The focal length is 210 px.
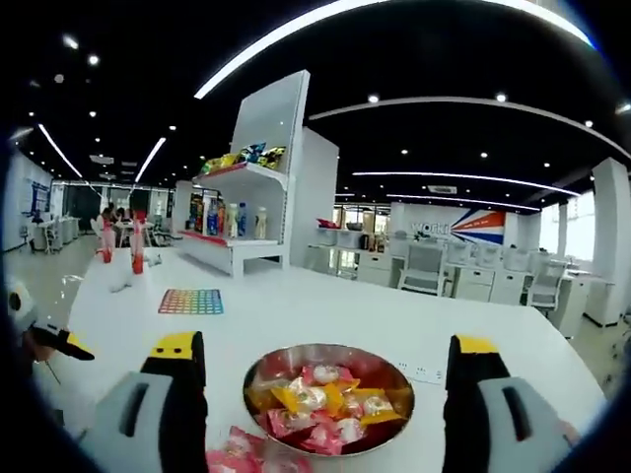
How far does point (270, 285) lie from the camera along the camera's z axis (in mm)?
847

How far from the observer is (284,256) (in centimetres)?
116.9

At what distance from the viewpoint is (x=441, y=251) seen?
1.88 m

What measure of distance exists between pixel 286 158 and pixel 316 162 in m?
2.21

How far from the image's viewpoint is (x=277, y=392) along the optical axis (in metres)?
0.21

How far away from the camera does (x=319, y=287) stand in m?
0.89

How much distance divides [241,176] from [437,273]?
200.6cm

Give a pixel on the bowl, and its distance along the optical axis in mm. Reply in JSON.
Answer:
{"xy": [328, 399], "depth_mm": 196}

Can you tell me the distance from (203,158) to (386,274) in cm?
527.7

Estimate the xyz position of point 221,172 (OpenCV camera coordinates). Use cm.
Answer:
(-56.5, -35.5, 100.2)

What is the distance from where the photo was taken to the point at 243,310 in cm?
56.5

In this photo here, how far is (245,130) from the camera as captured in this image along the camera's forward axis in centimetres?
138.0

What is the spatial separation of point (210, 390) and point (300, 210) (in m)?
2.80

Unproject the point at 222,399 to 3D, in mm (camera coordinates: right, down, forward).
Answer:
(-157, 250, 217)

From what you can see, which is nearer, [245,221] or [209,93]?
[245,221]

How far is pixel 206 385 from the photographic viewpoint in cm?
23.6

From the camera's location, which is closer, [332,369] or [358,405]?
[358,405]

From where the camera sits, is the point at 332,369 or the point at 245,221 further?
the point at 245,221
